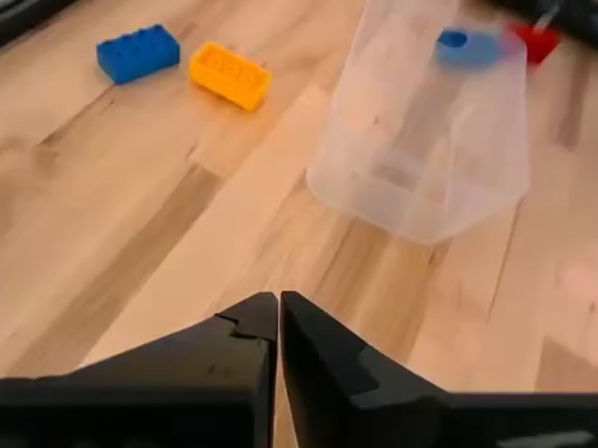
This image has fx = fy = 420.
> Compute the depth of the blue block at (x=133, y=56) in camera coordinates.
around 14 in
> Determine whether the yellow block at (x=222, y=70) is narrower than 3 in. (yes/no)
yes
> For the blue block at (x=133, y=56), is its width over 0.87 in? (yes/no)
yes
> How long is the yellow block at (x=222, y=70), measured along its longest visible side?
around 3 in
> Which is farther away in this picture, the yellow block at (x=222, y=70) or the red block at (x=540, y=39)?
the red block
